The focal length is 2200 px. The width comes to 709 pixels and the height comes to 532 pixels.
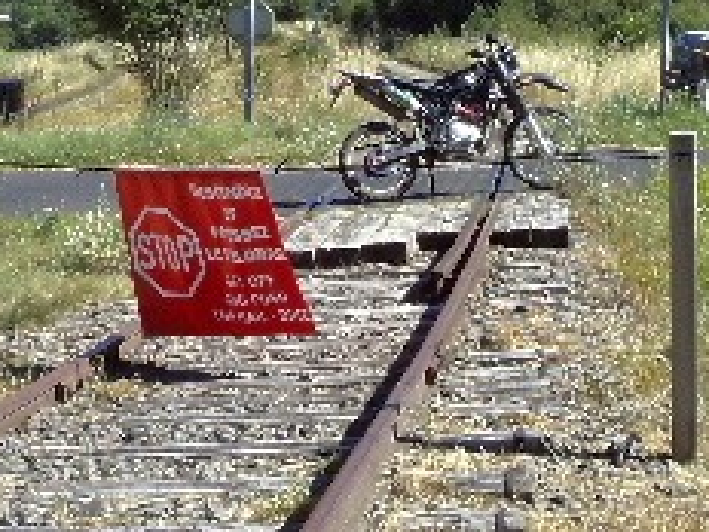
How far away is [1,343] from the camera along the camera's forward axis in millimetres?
11323

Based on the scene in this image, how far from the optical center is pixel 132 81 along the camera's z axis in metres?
40.0

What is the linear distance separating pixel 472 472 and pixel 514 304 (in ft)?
14.2

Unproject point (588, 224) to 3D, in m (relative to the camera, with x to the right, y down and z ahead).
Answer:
(1.69, -0.30, 15.91)

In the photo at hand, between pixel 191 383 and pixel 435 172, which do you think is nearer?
pixel 191 383

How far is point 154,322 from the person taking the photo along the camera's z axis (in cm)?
1075

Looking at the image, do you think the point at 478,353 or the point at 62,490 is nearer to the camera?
the point at 62,490

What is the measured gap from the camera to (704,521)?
722 cm

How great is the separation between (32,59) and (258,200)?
167 ft

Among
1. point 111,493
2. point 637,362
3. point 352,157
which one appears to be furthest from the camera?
point 352,157

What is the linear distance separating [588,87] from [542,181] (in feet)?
40.5

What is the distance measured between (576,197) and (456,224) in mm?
1833

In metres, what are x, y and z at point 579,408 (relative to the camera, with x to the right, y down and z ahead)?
(0.93, 0.59, 9.14)

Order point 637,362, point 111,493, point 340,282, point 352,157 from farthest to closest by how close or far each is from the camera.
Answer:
1. point 352,157
2. point 340,282
3. point 637,362
4. point 111,493

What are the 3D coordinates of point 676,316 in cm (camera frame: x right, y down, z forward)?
(121, 19, 829)

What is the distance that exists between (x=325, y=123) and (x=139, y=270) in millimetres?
15764

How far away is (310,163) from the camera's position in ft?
73.1

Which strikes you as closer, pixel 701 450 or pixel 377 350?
pixel 701 450

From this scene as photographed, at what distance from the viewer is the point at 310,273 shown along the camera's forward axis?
13940 millimetres

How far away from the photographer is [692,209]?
28.0ft

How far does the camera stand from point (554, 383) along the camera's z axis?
9714 millimetres

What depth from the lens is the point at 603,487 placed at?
25.3ft

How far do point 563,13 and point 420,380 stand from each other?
129 ft
